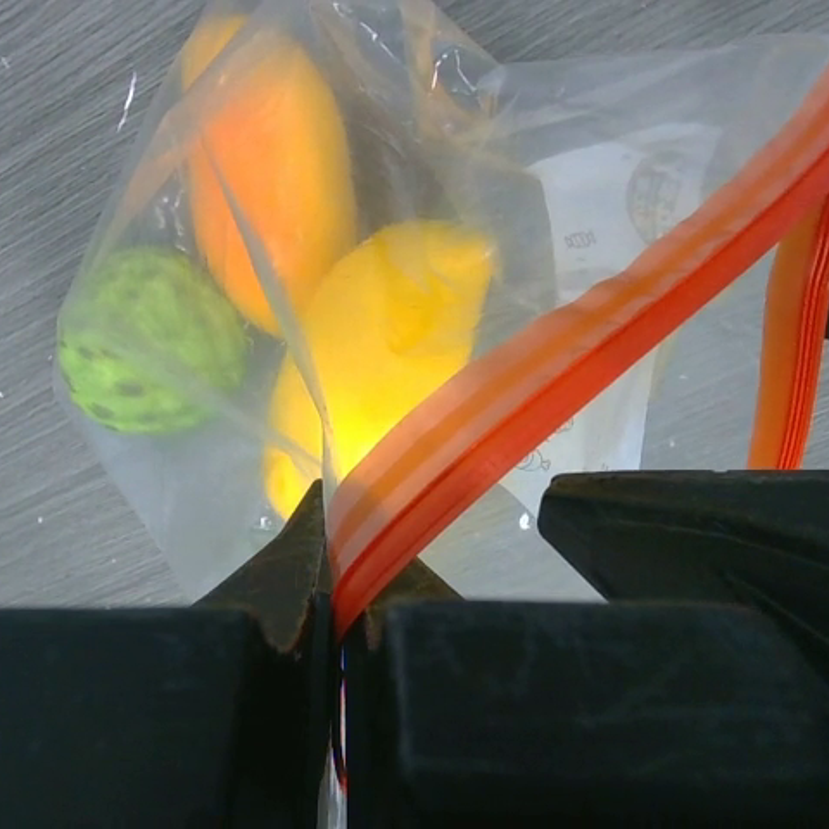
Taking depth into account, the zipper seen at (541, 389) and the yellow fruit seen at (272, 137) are 23 centimetres apart.
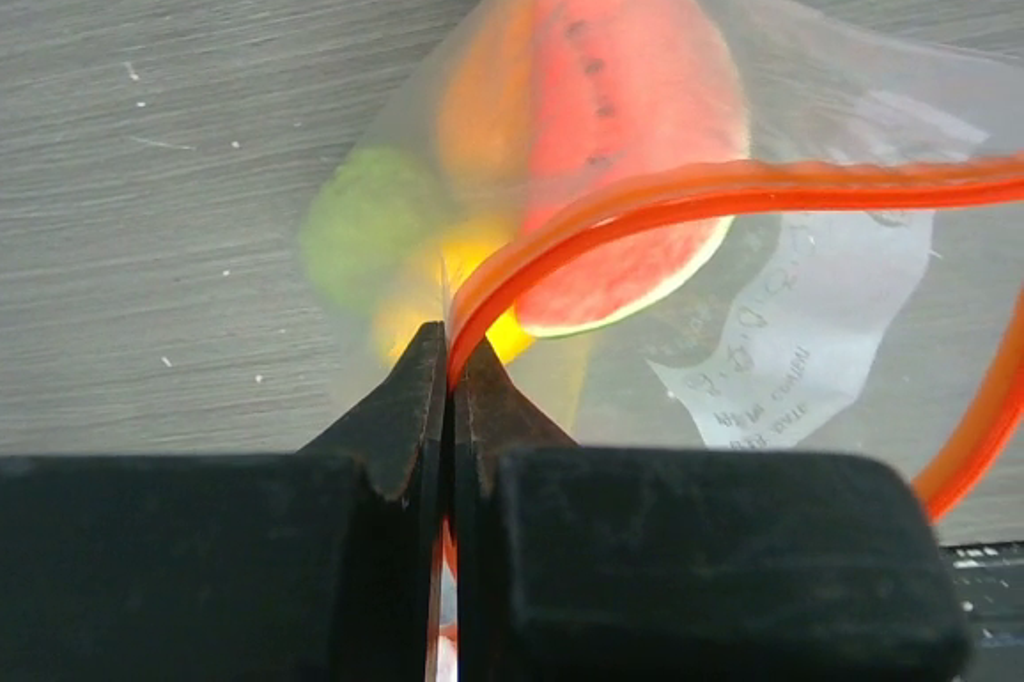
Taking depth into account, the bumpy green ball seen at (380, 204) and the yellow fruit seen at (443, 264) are 5 centimetres apart.
